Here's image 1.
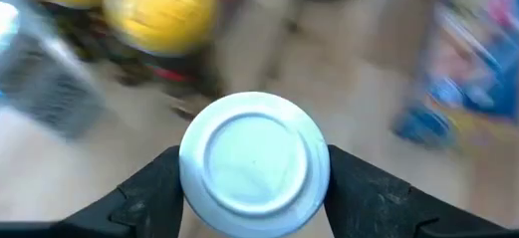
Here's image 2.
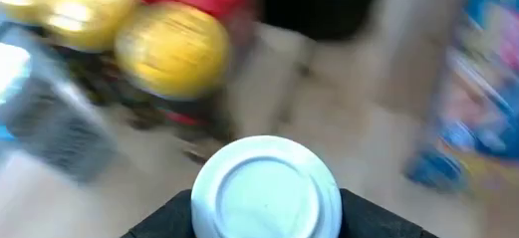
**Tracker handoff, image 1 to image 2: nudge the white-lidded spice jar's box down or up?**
Down

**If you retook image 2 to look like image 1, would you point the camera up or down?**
Down

